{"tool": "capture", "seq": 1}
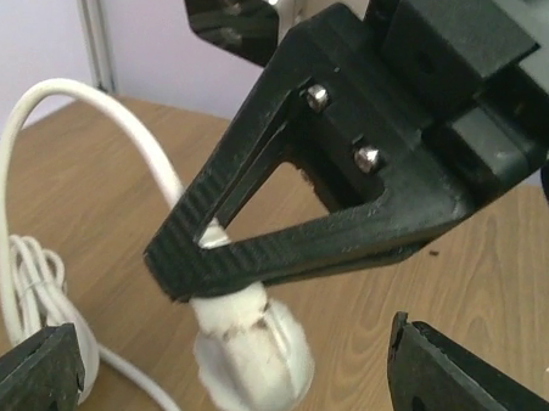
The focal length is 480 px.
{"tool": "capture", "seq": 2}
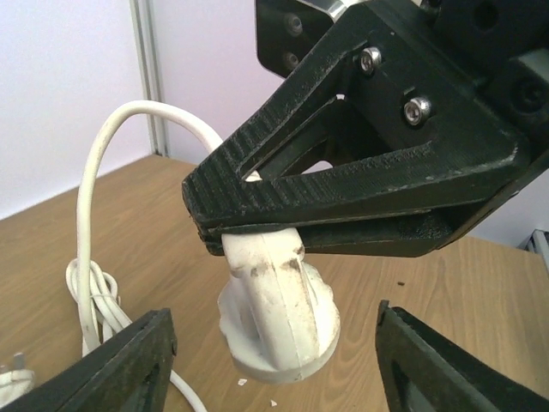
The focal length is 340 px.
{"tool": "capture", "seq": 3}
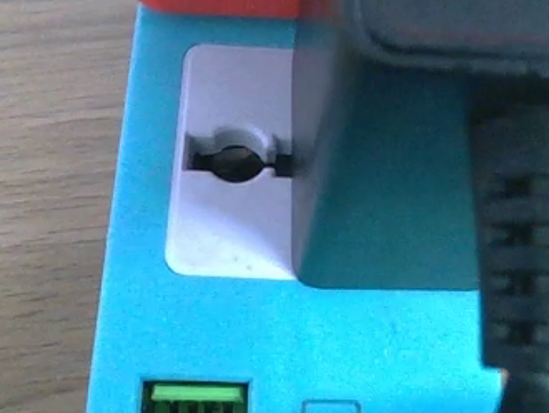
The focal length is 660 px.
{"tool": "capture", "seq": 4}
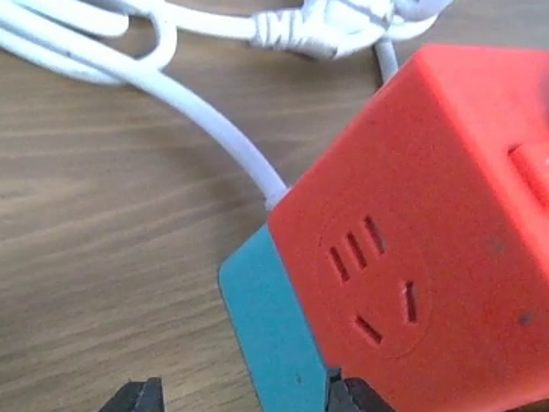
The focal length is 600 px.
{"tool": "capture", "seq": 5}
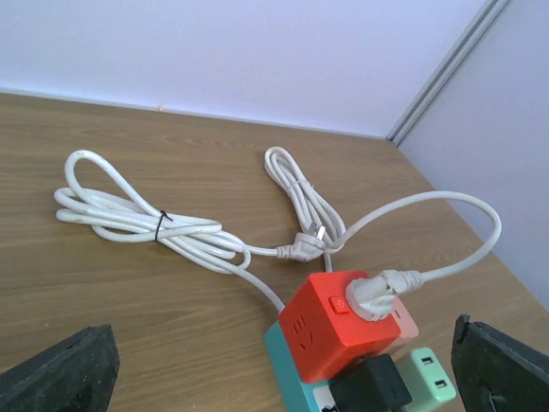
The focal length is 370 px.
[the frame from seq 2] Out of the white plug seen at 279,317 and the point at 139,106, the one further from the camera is the point at 139,106.
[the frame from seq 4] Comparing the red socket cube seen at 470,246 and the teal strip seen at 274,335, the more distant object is the teal strip.
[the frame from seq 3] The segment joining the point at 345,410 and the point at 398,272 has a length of 1.8 centimeters.
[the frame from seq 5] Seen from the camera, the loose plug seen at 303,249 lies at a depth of 39.3 centimeters.
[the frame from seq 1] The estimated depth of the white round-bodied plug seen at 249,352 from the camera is 12.4 centimeters.
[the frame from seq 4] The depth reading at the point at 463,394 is 10.2 centimeters.
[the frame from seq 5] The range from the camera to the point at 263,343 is 31.7 centimeters.
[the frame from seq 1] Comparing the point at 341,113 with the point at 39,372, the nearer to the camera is the point at 39,372.
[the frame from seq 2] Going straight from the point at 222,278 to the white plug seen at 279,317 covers 32.6 centimeters.
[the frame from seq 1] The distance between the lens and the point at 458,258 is 43.4 centimeters.
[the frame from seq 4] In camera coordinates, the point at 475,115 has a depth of 9.8 centimeters.
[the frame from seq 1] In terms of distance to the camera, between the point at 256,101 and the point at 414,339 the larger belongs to the point at 256,101.
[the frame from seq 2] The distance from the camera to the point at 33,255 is 41.5 centimeters.
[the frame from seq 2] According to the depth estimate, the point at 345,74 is 10.1 centimeters from the camera.
